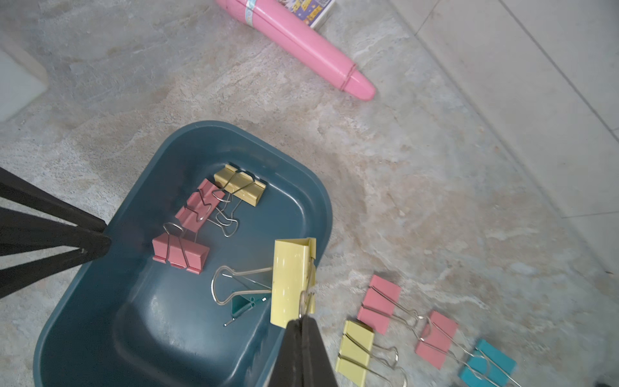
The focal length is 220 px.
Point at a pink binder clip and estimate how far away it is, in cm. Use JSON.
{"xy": [185, 254], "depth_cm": 21.9}
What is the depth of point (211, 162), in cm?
24.0
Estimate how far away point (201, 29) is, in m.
0.276
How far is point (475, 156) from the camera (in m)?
0.291
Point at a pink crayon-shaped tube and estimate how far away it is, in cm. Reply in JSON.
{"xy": [265, 15], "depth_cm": 25.1}
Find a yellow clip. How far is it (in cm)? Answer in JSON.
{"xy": [235, 180], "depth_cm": 23.5}
